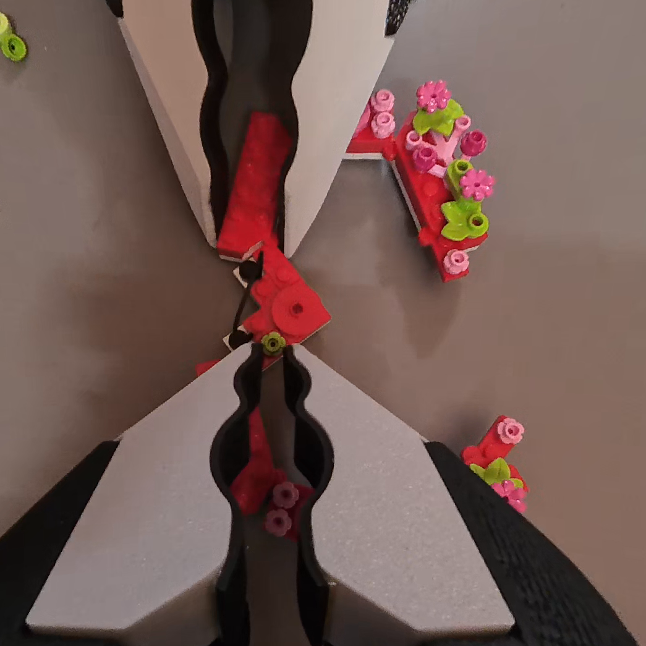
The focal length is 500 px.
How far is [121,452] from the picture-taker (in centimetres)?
8.8

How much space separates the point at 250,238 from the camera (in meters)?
0.16

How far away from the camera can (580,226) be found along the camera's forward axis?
19.1 cm

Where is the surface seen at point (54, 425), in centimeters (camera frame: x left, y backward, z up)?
(8.8, -15.1, -3.5)

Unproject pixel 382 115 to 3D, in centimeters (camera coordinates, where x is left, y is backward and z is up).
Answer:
(-1.7, -17.3, 6.3)

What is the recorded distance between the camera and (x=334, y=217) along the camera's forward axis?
18.0 centimetres

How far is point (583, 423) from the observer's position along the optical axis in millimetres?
174

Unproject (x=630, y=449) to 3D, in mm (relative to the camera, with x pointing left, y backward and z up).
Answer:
(-102, -174, -45)

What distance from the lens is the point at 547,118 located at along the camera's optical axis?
19.9 cm

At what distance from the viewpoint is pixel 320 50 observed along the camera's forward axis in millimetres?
135

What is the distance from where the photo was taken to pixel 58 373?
155mm

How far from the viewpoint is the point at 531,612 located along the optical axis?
6.4 cm
